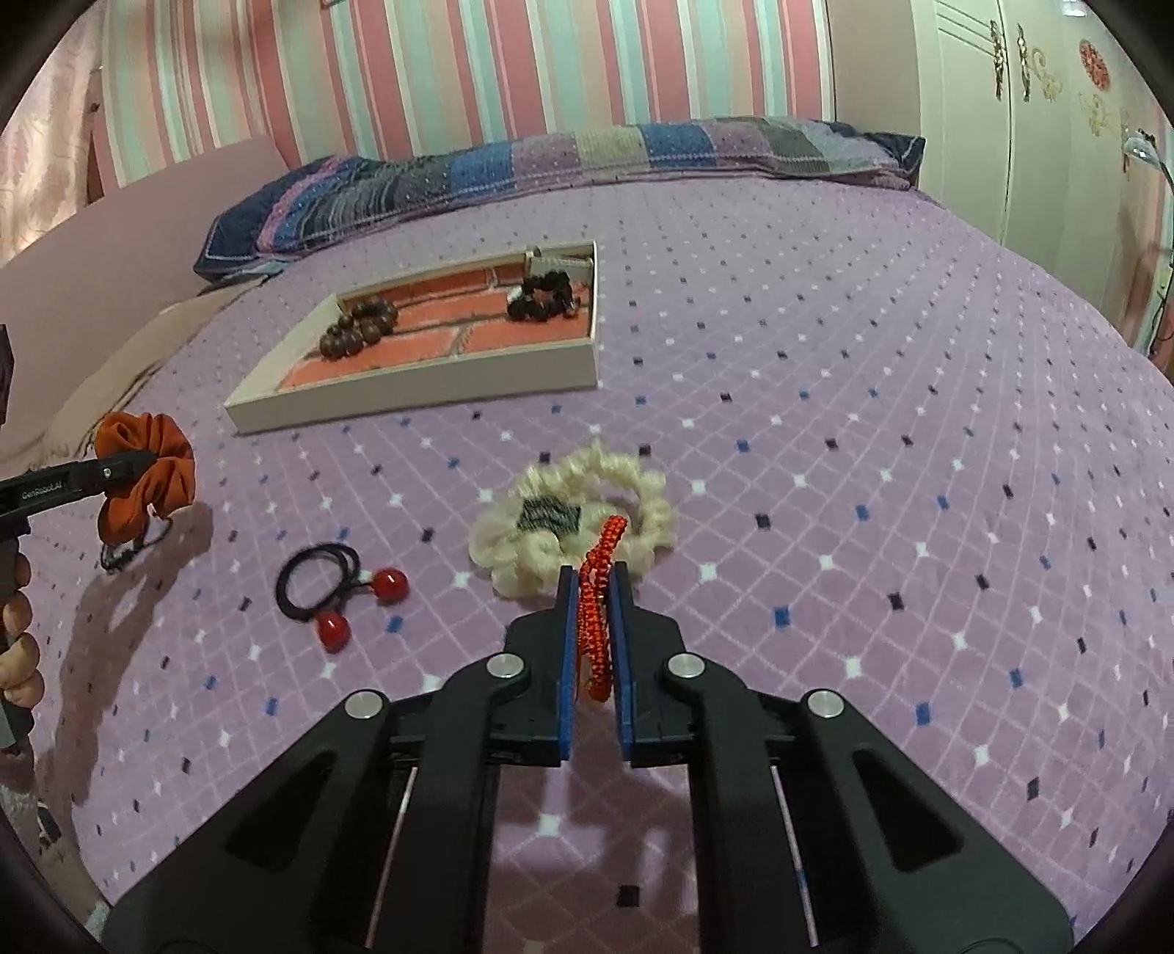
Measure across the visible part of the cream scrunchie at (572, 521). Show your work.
Real size ≈ 8.7 cm
Opposite edges: (469, 535), (666, 501)
Apparent size = √((666 − 469)² + (535 − 501)²) = 200 px
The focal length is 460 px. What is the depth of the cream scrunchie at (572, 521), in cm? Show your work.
Depth = focal length × real size ÷ apparent size = 460 × 8.7 ÷ 200 = 20.0 cm
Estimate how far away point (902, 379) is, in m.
0.262
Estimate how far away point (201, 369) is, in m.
0.508
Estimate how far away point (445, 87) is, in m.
1.199
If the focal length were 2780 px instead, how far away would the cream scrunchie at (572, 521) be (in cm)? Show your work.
Depth = focal length × real size ÷ apparent size = 2780 × 8.7 ÷ 200 = 120.9 cm
